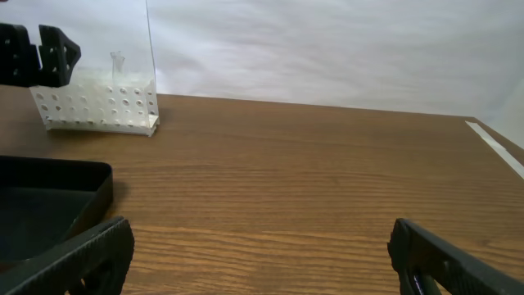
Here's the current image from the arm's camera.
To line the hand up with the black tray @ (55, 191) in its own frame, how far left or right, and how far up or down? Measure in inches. left: 10.3, then down: 5.1
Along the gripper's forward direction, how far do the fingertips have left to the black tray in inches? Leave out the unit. 7.6
